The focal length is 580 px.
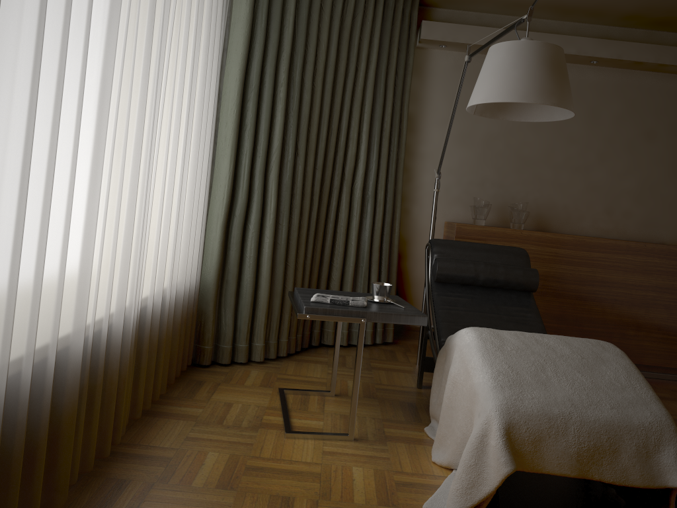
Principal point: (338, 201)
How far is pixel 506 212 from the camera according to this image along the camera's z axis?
4351mm

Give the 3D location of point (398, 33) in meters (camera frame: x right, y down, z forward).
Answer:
(0.41, -1.15, 4.01)

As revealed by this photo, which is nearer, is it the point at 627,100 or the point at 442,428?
the point at 442,428

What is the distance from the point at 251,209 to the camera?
3226mm

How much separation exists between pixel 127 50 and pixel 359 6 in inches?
87.2

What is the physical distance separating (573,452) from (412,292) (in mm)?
2576

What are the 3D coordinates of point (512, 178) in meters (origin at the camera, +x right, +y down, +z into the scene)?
(1.30, -0.17, 4.35)

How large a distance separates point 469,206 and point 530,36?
4.22ft

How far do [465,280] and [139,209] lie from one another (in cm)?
183

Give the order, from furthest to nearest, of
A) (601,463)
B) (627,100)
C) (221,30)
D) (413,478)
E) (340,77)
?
(627,100) → (340,77) → (221,30) → (413,478) → (601,463)

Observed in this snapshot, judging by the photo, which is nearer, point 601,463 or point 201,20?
point 601,463

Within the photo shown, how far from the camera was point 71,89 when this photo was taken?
1.46m

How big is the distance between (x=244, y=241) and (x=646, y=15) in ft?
10.4

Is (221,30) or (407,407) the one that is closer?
(407,407)

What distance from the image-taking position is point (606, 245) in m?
3.91

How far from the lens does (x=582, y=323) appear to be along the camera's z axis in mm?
3905

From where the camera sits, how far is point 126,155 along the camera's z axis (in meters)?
1.90

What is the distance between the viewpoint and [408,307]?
8.46 feet

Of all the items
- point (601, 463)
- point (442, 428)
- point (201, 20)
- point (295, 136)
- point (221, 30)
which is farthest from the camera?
point (295, 136)

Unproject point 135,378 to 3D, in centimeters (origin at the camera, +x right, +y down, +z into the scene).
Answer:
(-78, 68, 224)

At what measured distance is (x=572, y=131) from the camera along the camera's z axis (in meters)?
4.36

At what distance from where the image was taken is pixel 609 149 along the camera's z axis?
4355mm

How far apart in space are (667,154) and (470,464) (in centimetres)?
345
